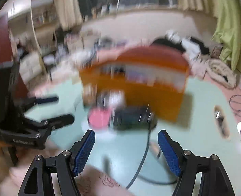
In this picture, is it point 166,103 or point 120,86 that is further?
point 120,86

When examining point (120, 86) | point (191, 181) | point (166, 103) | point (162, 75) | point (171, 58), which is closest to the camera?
point (191, 181)

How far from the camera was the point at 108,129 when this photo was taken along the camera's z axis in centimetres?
17.0

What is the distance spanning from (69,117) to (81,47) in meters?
1.575

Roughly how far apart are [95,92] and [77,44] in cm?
154.8

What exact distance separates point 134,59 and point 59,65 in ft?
3.716

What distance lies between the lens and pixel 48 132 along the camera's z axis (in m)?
0.108

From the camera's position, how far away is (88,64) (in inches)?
36.77

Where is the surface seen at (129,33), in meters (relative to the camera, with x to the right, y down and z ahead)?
(0.125, -0.940, 1.333)

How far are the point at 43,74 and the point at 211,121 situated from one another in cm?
228.9

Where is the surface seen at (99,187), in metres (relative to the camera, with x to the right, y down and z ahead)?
(-0.027, 0.106, 0.090)

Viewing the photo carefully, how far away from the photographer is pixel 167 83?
24.7 cm

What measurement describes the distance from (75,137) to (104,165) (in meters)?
0.074

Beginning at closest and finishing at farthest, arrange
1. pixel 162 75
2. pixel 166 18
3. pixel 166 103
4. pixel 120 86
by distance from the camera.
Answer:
pixel 166 103, pixel 120 86, pixel 162 75, pixel 166 18

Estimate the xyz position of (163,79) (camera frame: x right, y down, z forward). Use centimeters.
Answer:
(10.8, -4.7, 25.3)

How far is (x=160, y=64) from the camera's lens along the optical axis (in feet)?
0.788

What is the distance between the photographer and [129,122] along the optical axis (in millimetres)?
155

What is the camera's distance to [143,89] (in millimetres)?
160

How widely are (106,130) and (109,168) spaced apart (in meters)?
0.067

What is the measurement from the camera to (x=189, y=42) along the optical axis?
0.795 m

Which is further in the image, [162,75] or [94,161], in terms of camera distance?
[162,75]

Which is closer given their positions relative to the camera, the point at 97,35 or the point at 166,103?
the point at 166,103

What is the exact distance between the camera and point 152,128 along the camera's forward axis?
0.525 ft
